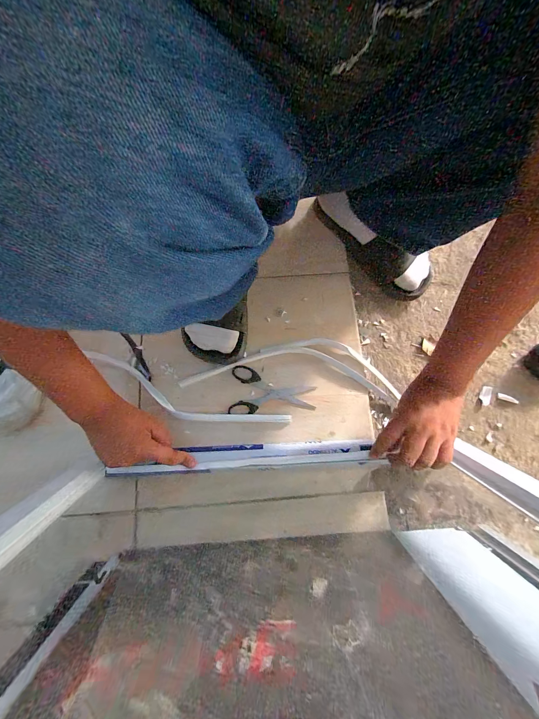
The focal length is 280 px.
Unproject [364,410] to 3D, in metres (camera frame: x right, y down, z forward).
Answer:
(0.166, 0.089, 0.489)

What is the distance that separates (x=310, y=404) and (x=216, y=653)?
324 mm

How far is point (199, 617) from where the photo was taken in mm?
308

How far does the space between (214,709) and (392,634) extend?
6.91 inches

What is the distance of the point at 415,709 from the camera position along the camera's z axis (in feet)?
0.713

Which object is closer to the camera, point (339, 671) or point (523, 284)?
point (339, 671)

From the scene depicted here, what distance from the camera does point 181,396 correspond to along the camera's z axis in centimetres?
48.9

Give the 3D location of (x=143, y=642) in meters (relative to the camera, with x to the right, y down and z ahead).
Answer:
(-0.127, 0.286, 0.284)

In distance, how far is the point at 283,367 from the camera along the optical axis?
19.81 inches

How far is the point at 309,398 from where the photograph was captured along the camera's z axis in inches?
19.36

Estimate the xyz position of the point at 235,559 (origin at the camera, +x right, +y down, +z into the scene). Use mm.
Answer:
(-47, 279, 391)

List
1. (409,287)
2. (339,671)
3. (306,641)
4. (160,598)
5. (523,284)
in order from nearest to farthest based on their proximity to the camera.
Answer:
(339,671)
(306,641)
(523,284)
(160,598)
(409,287)

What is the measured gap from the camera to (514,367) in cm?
52.7

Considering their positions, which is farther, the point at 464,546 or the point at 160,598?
the point at 464,546

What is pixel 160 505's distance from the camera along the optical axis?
18.08 inches

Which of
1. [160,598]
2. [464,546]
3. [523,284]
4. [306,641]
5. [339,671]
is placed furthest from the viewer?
[464,546]

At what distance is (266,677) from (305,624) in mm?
60

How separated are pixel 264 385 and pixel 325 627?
1.033 feet

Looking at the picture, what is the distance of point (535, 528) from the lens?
46.7 cm

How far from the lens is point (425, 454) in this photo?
0.370m

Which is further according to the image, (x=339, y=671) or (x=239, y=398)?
(x=239, y=398)

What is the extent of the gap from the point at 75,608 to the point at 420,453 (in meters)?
0.466

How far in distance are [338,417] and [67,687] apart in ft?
1.388
